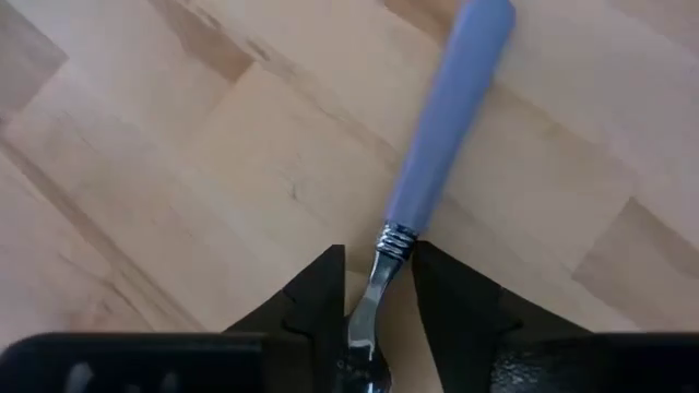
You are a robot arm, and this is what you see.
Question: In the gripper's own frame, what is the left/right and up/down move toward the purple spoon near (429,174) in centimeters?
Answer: 1.0 cm right and 3.1 cm up

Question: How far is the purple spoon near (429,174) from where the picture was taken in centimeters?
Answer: 8.9 cm

